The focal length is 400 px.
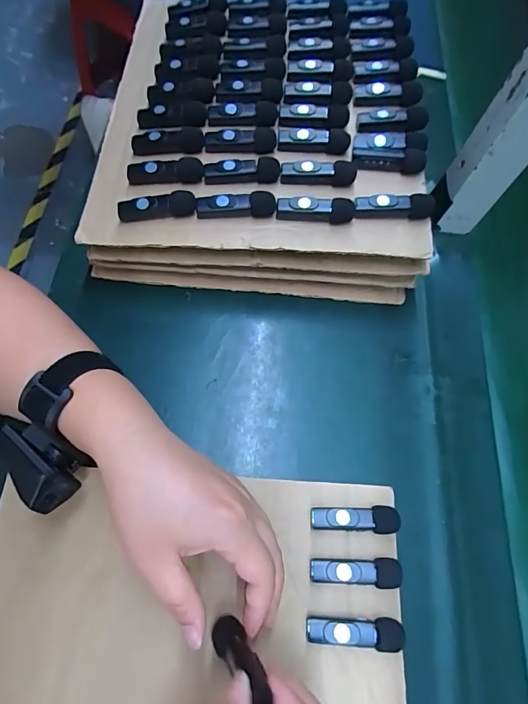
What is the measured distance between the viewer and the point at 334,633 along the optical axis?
26.5 centimetres

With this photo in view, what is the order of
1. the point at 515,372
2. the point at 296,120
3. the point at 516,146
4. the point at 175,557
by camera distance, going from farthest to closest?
the point at 515,372 → the point at 296,120 → the point at 516,146 → the point at 175,557

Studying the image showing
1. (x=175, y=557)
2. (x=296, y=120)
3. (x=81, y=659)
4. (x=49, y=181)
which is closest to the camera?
(x=175, y=557)

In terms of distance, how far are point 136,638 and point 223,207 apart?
32.4cm

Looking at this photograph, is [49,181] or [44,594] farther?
[49,181]

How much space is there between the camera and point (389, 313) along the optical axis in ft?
1.248

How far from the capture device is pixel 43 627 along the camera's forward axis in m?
0.273

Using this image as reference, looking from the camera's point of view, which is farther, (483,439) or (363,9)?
(363,9)

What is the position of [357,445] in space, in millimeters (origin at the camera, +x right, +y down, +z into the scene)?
(78, 78, 330)

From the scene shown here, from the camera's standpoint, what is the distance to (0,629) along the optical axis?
268 millimetres

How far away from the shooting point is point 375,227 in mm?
335

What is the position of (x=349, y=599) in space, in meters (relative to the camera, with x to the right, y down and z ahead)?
(0.061, 0.176, 0.284)

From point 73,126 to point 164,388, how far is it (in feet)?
4.720

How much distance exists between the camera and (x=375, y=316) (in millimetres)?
379

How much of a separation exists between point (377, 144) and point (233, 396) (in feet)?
0.835

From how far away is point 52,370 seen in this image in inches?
10.56

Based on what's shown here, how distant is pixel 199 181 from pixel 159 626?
34.6cm

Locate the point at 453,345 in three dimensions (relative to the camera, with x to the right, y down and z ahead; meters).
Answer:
(0.179, -0.006, 0.377)

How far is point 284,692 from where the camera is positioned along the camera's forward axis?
0.201m

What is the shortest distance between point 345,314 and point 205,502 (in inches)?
8.92

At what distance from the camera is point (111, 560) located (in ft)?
0.938

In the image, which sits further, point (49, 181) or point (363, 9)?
point (49, 181)

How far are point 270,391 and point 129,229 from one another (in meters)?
0.182
